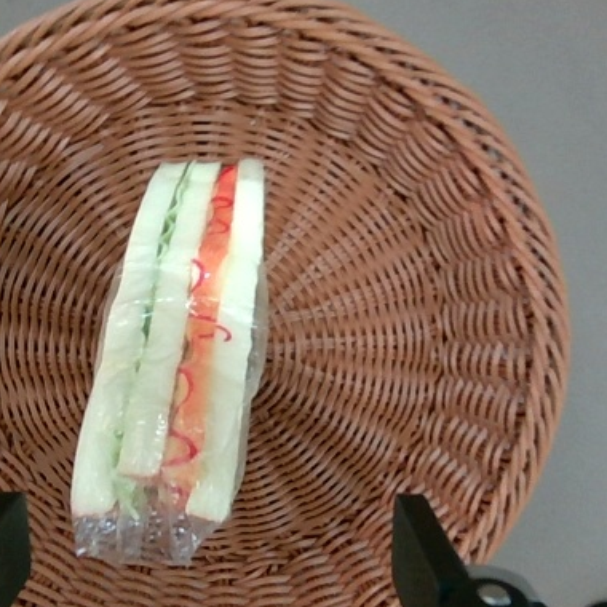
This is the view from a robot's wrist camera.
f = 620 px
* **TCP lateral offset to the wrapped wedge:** Left: 1.6 centimetres
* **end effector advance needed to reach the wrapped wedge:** 4.5 centimetres
